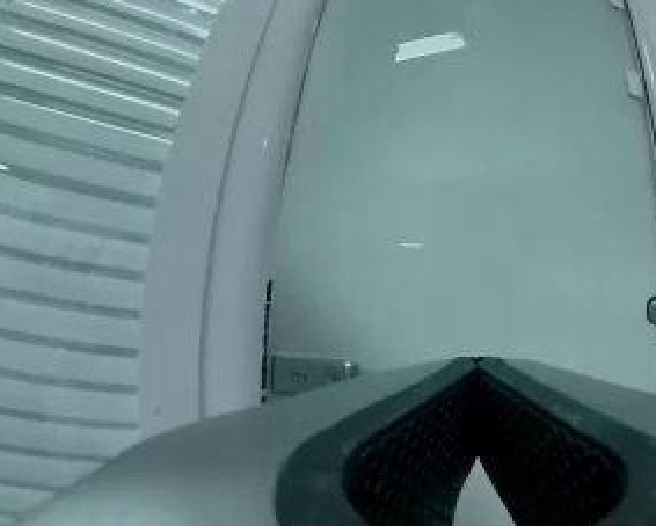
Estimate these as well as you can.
Input: Depth to point (620, 154), please. [cm] Number only.
Output: 56
Input: Can you see whether point (200, 179) or point (647, 230) is farther from the camera?
Output: point (647, 230)
Input: Could you estimate how far point (613, 12) is from the camera? [cm] Number only.
Output: 60
Input: Identify whichever of point (633, 40) and point (207, 244) lies farther from the camera.
Output: point (633, 40)
Input: What's the range from the camera to point (256, 5)? [cm] Number only.
Output: 22
Input: What's the 3D distance point (207, 244) to point (647, 230)? [cm] Number only.
Output: 88
